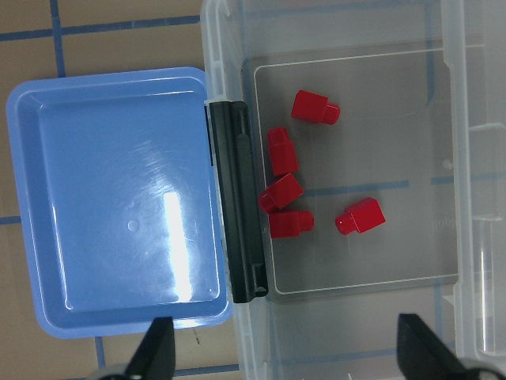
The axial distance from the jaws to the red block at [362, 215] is 30.7 cm.
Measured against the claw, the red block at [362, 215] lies right.
